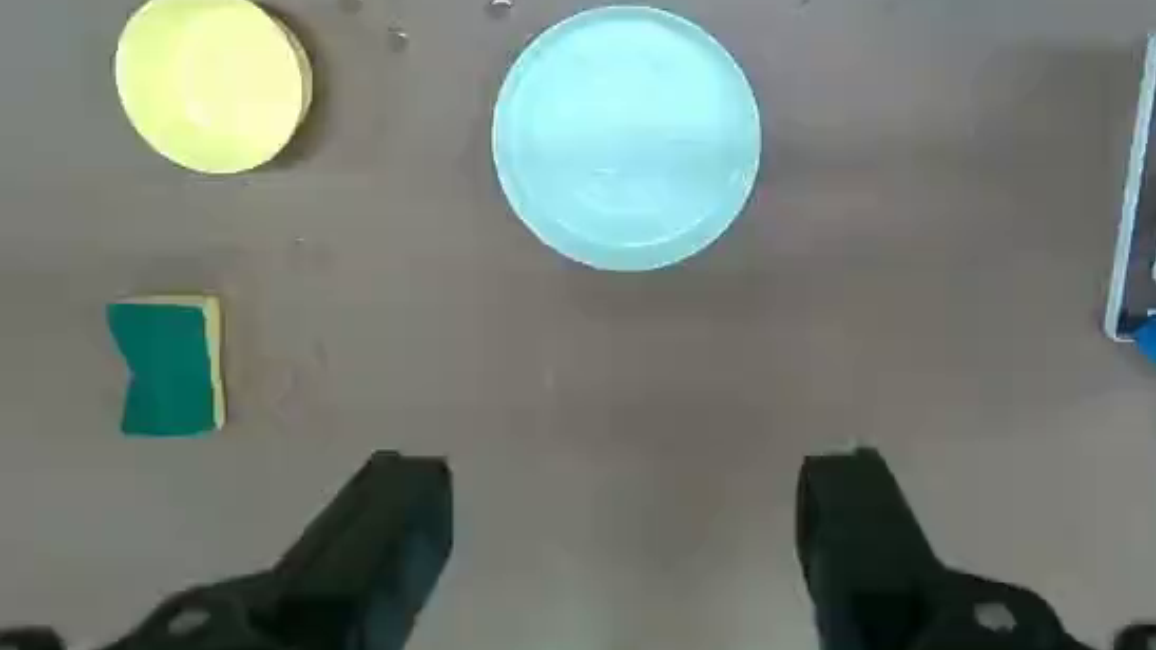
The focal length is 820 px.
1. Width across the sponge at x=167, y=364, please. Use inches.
2.6 inches
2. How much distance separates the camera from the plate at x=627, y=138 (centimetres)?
57.6 centimetres
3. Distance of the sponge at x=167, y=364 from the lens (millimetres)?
587 millimetres
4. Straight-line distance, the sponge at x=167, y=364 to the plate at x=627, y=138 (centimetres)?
37.2 centimetres
